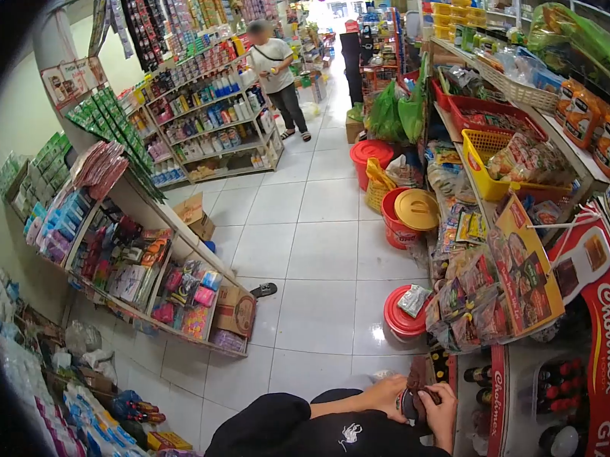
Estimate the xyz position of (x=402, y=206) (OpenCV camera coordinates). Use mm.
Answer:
(587, -133, 1333)

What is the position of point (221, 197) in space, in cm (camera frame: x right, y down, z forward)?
(-87.0, -32.1, 233.8)

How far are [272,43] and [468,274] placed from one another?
102.30 inches

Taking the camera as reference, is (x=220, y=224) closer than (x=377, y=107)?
No

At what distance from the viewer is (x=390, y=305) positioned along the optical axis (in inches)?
42.73

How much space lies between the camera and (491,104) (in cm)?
73.9

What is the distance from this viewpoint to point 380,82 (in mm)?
1503

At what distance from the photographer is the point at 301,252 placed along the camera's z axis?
175.6cm

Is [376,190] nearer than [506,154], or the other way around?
[506,154]

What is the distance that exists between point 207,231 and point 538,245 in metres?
2.14

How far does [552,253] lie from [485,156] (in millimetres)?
632

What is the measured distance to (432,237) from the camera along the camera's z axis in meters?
1.35

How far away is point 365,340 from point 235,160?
2.34 m

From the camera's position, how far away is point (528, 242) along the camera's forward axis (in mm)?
277

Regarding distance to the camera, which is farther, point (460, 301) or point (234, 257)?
point (234, 257)

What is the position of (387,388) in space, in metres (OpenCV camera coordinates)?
(0.153, 0.322, 0.369)

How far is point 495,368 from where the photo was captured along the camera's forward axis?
13.65 inches

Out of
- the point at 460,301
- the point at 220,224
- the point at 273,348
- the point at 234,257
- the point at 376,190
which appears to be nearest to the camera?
the point at 460,301

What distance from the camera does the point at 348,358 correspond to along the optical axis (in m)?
1.24

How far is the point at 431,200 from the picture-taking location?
137.7 centimetres

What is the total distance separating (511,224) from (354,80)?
88.66 inches

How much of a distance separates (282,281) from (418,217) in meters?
1.01

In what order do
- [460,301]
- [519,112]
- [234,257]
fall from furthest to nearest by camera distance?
[234,257]
[519,112]
[460,301]
